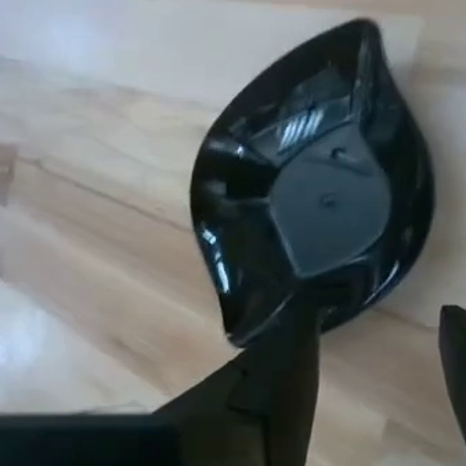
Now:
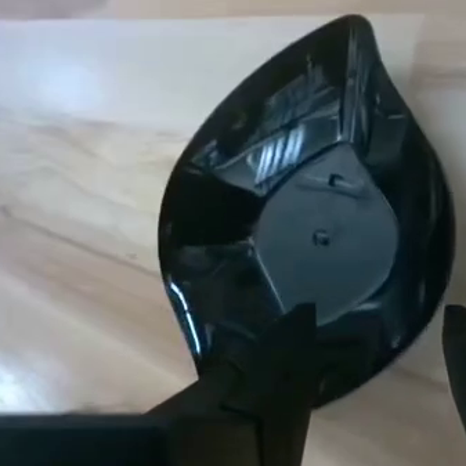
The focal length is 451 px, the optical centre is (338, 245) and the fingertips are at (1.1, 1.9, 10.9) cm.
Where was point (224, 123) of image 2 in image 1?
[252, 100]
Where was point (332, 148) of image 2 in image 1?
[343, 125]
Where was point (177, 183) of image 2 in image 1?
[208, 149]
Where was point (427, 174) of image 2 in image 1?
[417, 153]
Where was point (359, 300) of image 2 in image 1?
[353, 255]
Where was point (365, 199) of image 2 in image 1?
[364, 170]
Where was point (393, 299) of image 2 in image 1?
[380, 252]
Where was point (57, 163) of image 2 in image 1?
[88, 124]
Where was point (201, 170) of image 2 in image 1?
[236, 139]
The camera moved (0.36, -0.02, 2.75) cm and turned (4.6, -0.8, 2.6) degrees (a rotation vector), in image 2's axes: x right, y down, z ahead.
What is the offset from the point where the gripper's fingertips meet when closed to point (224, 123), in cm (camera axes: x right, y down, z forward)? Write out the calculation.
In image 1: (252, 100)
Lens distortion: small
With the camera's turn undone = (252, 100) rotated by (-4.6, 0.8, -2.6) degrees = (255, 143)
Parallax in x = 255 − 224 = 31 px
Pixels from centre = 255 − 338 = -83 px
Depth = (focal length × move right − pixels from centre × move ahead) ÷ parallax = (451 × 0.36 − (-83) × 2.75) ÷ 31 = (162.36 − (-228.25)) ÷ 31 = 390.61 ÷ 31 = 12.6 cm
Right of the camera = (x − centre x) × depth ÷ focal length = (224 − 338) × 12.6 ÷ 451 = -3.2 cm
Down from the camera = (y − centre y) × depth ÷ focal length = (123 − 245) × 12.6 ÷ 451 = -3.4 cm
From the fingertips = (right, down, depth) − fingertips = (-3.2, -3.4, 12.6) − (1.1, 1.9, 10.9) = (-4.3, -5.3, 1.7) cm
Between the fingers? no
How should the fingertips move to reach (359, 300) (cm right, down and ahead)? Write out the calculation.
In image 1: (353, 255)
Lens distortion: small
With the camera's turn undone = (353, 255) rotated by (-4.6, 0.8, -2.6) degrees = (361, 291)
Parallax in y = 291 − 300 = -9 px, too small to triangulate
Depth ≈ 11.5 cm
Right of the camera = (x − centre x) × depth ÷ focal length = (359 − 338) × 11.5 ÷ 451 = 0.5 cm
Down from the camera = (y − centre y) × depth ÷ focal length = (300 − 245) × 11.5 ÷ 451 = 1.4 cm
From the fingertips = (right, down, depth) − fingertips = (0.5, 1.4, 11.5) − (1.1, 1.9, 10.9) = (-0.6, -0.5, 0.6) cm
Between the fingers? maybe
